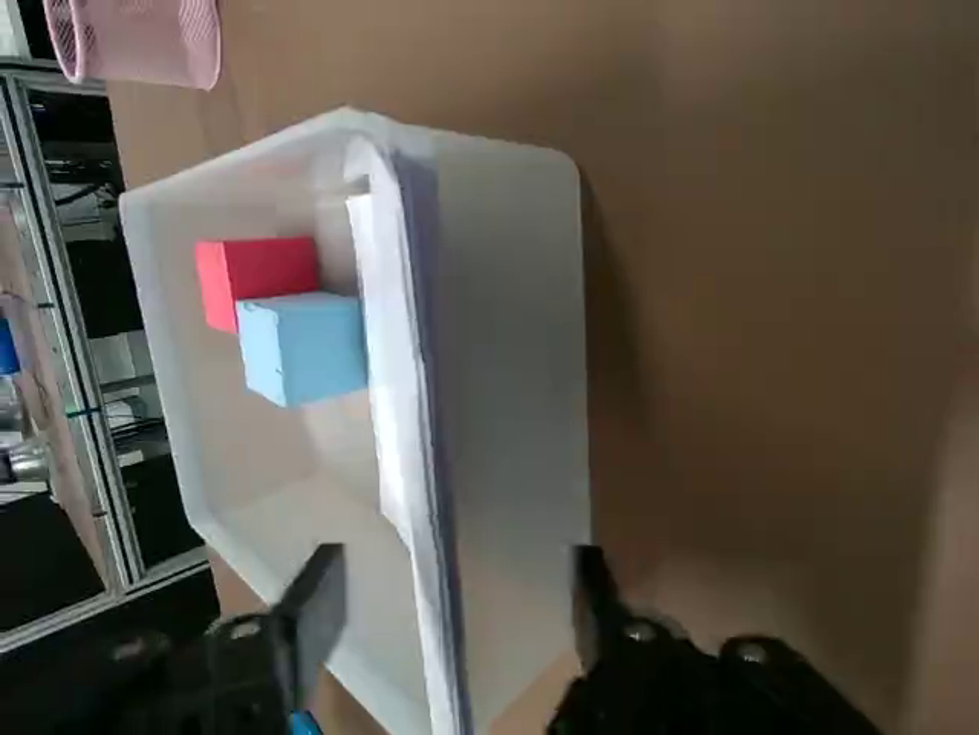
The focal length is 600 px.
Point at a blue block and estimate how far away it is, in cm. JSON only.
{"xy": [306, 346], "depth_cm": 35.8}
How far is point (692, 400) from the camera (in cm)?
21.9
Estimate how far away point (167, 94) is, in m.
0.573
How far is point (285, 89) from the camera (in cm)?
39.7
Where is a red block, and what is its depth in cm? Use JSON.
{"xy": [253, 273], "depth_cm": 39.0}
